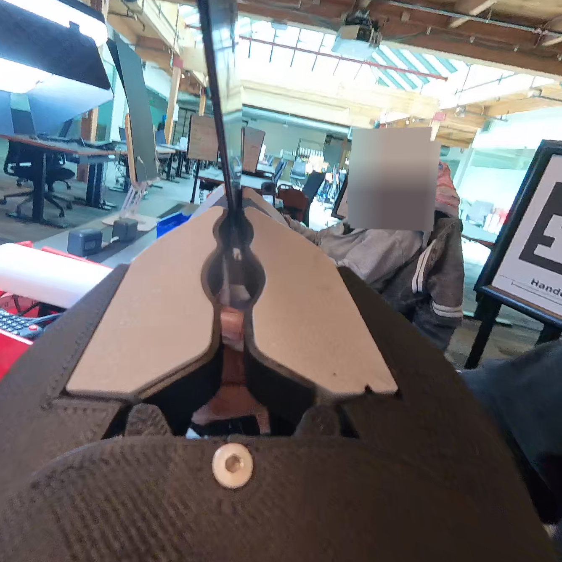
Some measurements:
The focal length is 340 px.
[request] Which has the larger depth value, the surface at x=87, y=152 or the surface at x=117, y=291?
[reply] The surface at x=87, y=152
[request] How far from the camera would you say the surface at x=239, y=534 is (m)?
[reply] Roughly 0.048 metres
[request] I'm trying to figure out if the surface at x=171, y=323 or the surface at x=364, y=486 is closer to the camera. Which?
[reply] The surface at x=364, y=486
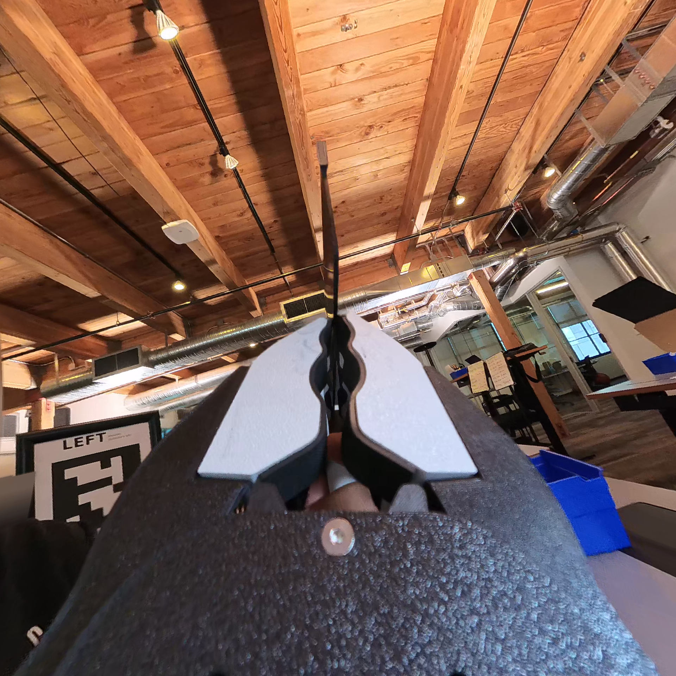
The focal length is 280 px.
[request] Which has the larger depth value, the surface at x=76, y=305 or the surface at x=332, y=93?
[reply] The surface at x=76, y=305
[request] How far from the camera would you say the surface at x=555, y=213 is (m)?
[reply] Roughly 3.617 metres
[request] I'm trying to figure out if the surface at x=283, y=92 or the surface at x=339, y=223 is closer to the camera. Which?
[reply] The surface at x=283, y=92
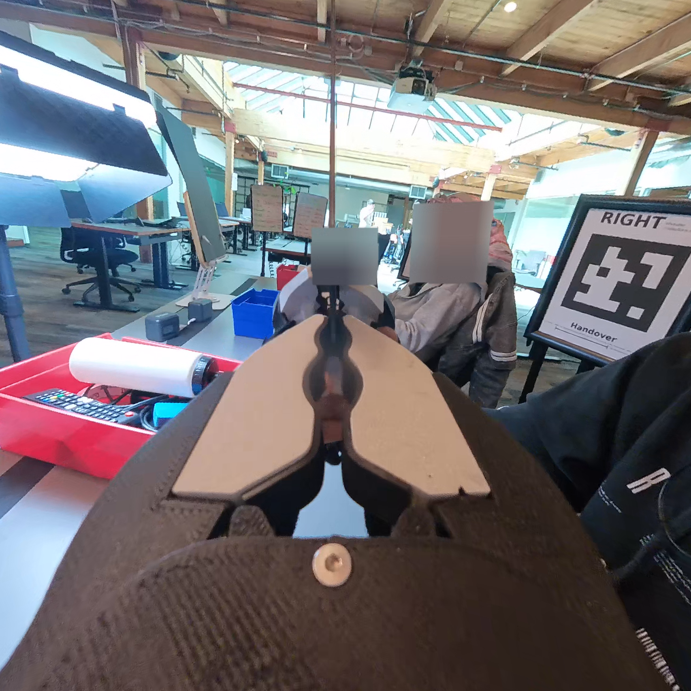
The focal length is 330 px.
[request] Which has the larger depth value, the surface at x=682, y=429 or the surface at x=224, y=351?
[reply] The surface at x=224, y=351
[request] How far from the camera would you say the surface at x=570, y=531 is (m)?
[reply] Roughly 0.060 metres
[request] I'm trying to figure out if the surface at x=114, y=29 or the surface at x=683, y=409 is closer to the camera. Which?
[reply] The surface at x=683, y=409
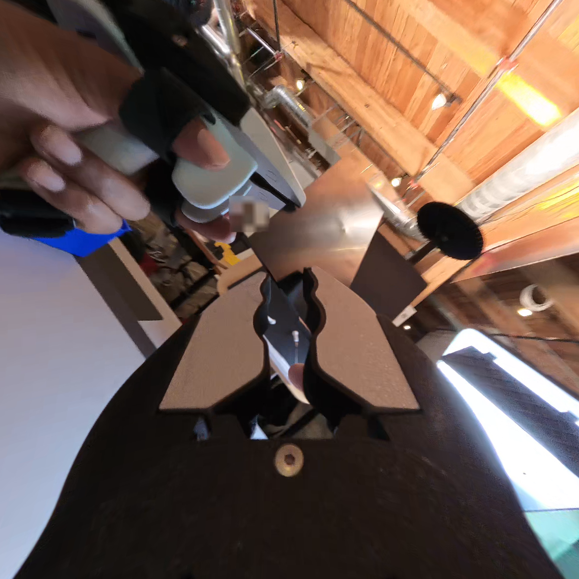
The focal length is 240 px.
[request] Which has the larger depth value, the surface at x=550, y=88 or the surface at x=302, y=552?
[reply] The surface at x=550, y=88
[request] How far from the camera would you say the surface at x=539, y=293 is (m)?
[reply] Roughly 2.891 metres
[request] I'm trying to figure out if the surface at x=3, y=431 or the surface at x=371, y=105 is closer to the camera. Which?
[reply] The surface at x=3, y=431
